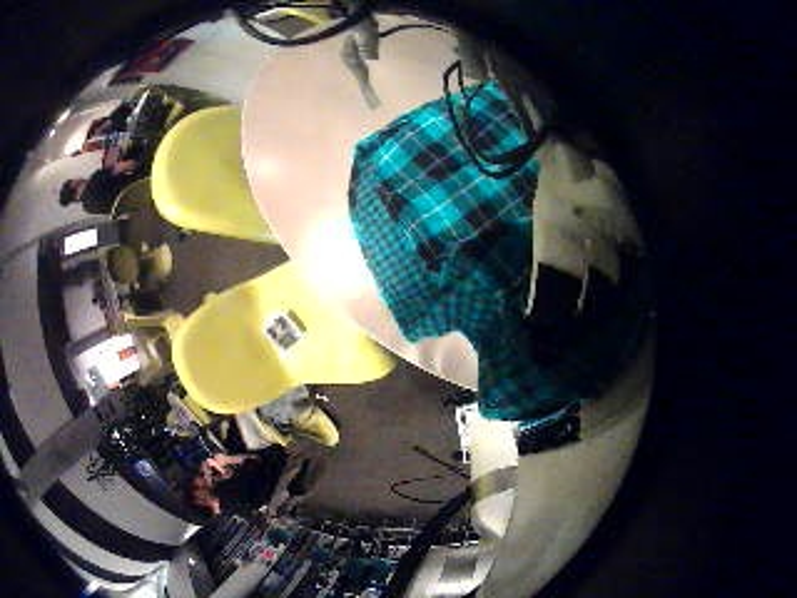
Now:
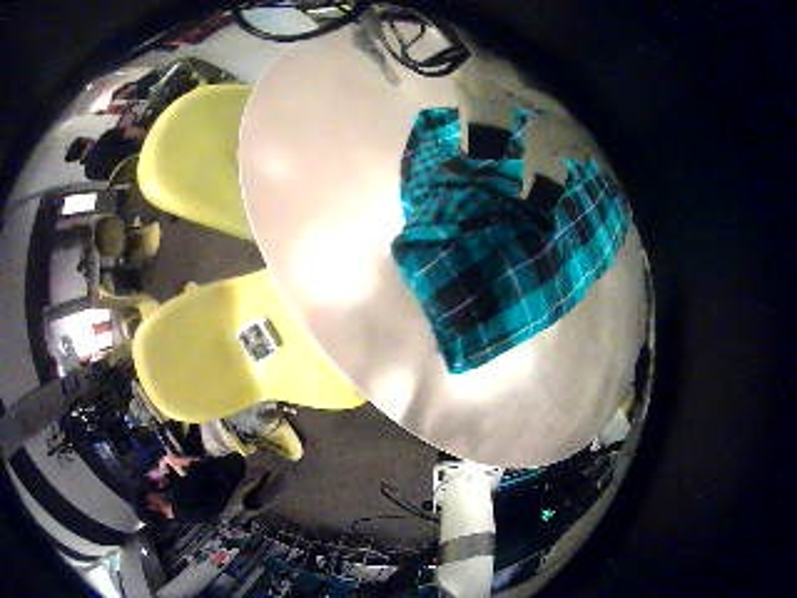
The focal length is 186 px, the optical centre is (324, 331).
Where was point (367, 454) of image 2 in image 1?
[400, 431]
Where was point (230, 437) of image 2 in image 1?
[268, 429]
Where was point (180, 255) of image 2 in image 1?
[194, 269]
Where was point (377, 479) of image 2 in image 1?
[411, 455]
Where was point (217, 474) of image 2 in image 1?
[260, 467]
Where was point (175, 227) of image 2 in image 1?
[184, 244]
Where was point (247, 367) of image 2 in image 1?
[278, 356]
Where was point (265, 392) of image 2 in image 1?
[297, 377]
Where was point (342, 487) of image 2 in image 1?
[380, 467]
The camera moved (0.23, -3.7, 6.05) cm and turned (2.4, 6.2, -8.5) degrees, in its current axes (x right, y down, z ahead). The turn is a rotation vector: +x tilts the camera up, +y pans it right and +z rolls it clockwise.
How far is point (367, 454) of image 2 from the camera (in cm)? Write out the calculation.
In image 1: (400, 431)
Lens distortion: too large to triangulate
Depth ≈ 120.1 cm
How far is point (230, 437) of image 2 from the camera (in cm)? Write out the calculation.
In image 1: (268, 429)
Lens distortion: too large to triangulate
Depth ≈ 100.7 cm
